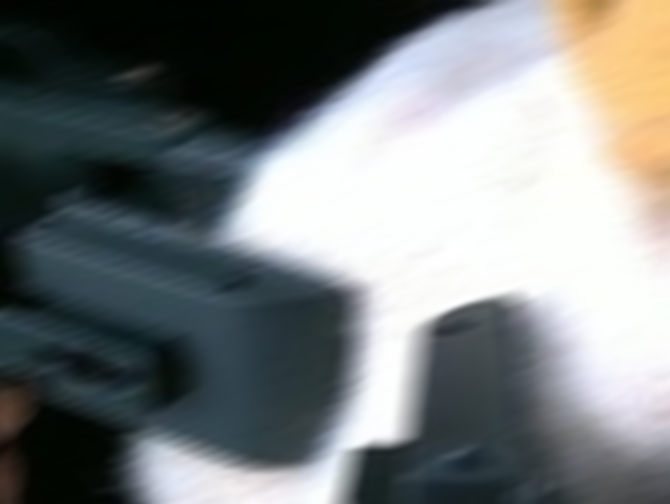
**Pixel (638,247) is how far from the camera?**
0.093 m

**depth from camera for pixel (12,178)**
0.182 m

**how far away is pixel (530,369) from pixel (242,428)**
0.035 m

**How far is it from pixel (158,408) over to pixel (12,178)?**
0.069 m

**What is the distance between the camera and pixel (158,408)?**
0.129 m

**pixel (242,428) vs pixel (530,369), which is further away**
pixel (242,428)

